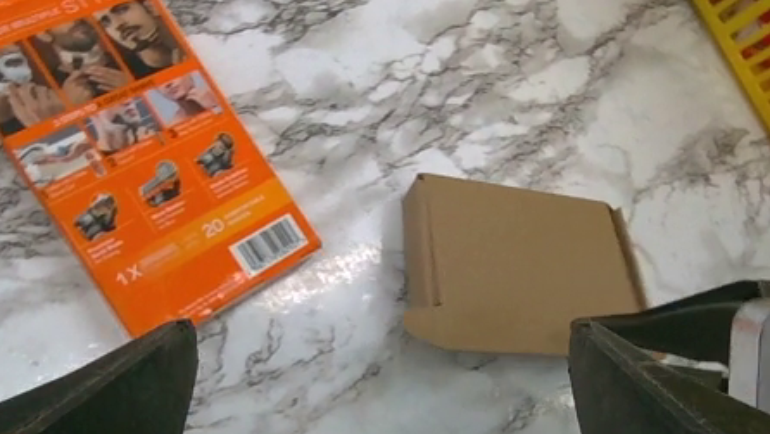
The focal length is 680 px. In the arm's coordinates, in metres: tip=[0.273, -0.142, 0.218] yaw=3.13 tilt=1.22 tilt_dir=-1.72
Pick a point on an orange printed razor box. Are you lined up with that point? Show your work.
Orange printed razor box: at (61, 42)
Going straight down, the gripper lands at: (250, 412)
Error right in the image ≈ -0.104 m
Error up in the image ≈ 0.166 m
Image right, in the arm's axes = (cos(yaw), sin(yaw)) = (cos(3.13), sin(3.13)) = (-1.000, 0.012)
Image up, in the arm's axes = (-sin(yaw), cos(yaw)) = (-0.012, -1.000)
Move = error right * image right + error up * image up = -0.104 * (-1.000, 0.012) + 0.166 * (-0.012, -1.000) = (0.102, -0.167) m
Target = tip + move = (0.273, -0.142) + (0.102, -0.167) = (0.375, -0.309) m
Distance to move = sqrt(0.102^2 + (-0.167)^2) = 0.196 m
Lined up (within 0.02 m)? 0.196 >= 0.02, so no
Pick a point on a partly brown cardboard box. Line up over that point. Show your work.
Partly brown cardboard box: at (510, 263)
Going straight down, the gripper lands at: (250, 412)
Error right in the image ≈ 0.130 m
Error up in the image ≈ 0.080 m
Image right, in the arm's axes = (cos(yaw), sin(yaw)) = (cos(3.13), sin(3.13)) = (-1.000, 0.012)
Image up, in the arm's axes = (-sin(yaw), cos(yaw)) = (-0.012, -1.000)
Move = error right * image right + error up * image up = 0.130 * (-1.000, 0.012) + 0.080 * (-0.012, -1.000) = (-0.131, -0.078) m
Target = tip + move = (0.273, -0.142) + (-0.131, -0.078) = (0.142, -0.220) m
Distance to move = sqrt((-0.131)^2 + (-0.078)^2) = 0.152 m
Lined up already (within 0.02 m)? 0.152 >= 0.02, so no
